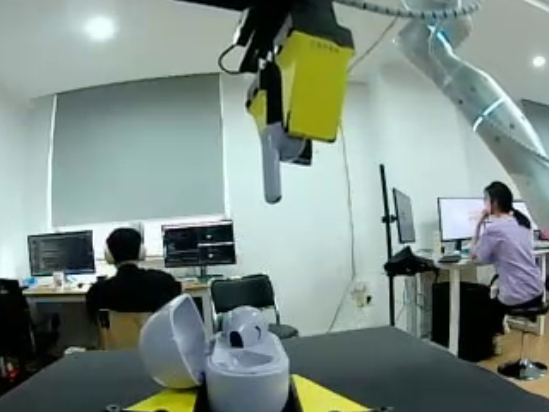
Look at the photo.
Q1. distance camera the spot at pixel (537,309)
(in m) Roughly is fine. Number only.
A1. 1.7

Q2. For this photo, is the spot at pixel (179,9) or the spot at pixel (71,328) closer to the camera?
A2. spot at pixel (179,9)

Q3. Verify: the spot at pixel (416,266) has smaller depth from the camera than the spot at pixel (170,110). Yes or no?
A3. yes

